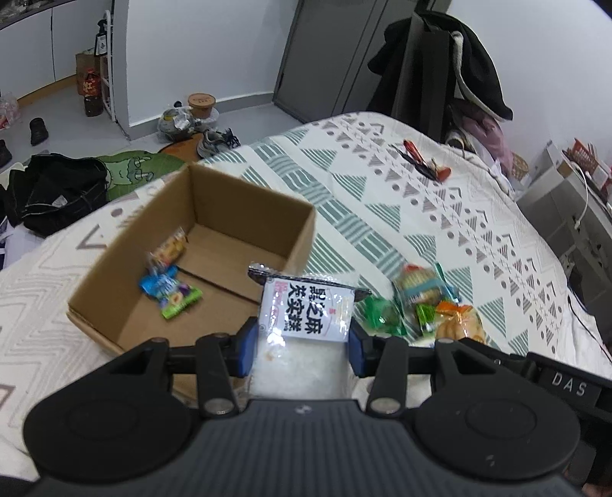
The point at (282, 390) sits 0.115 meters from the camera.
The distance from the camera to the point at (485, 390) comes out to 0.057 meters.
The point at (300, 32) has a depth from the camera of 1.219 meters.
